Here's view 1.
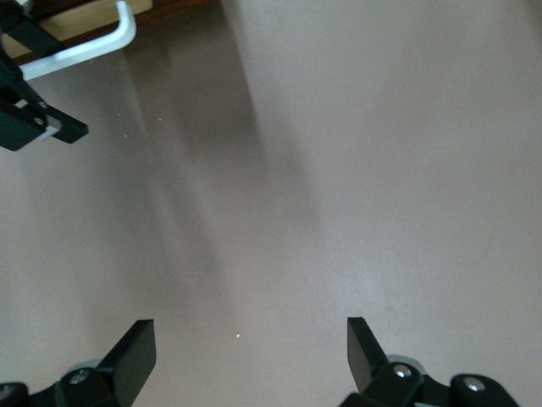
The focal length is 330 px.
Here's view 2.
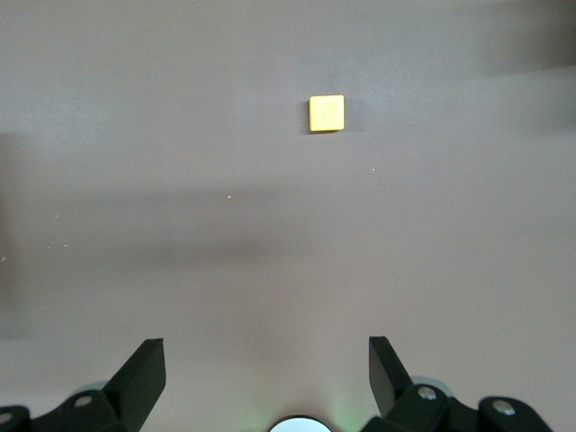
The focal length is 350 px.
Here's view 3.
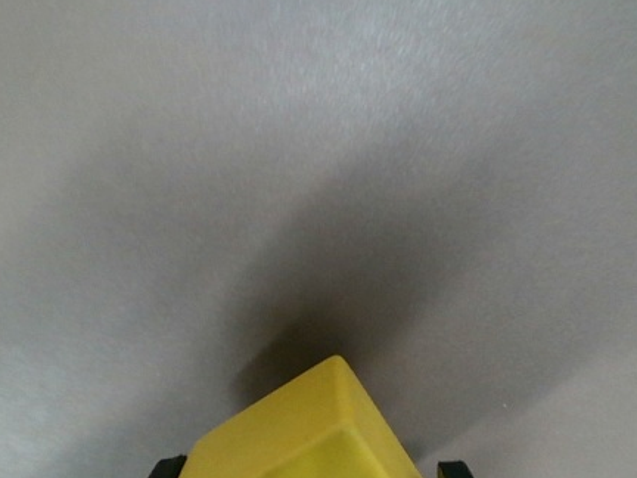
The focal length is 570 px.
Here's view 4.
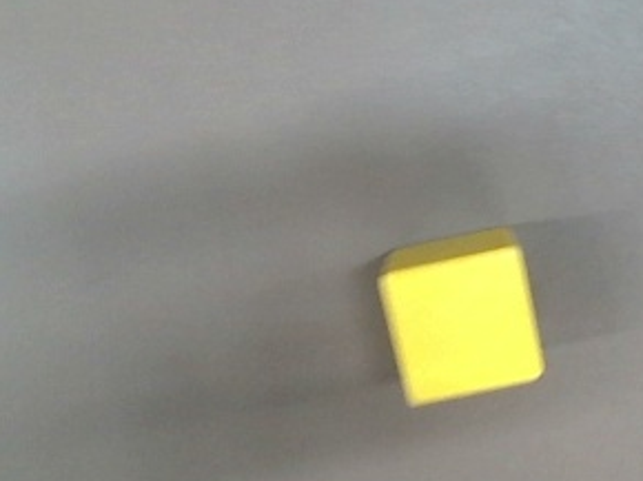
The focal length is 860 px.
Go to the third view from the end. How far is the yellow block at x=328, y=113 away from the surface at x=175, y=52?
26.1 cm
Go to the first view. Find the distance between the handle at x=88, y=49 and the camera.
29.0 cm
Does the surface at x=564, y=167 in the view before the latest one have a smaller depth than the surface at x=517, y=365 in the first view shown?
yes
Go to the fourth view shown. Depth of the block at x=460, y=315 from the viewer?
29.9 cm
